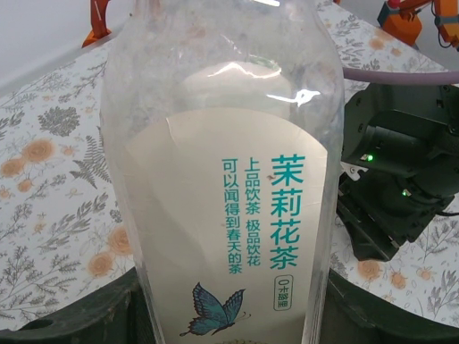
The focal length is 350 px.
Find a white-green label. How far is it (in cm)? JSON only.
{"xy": [225, 182], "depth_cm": 7.2}
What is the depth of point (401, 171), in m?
0.276
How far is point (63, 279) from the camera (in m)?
0.414
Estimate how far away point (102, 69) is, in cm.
57.8
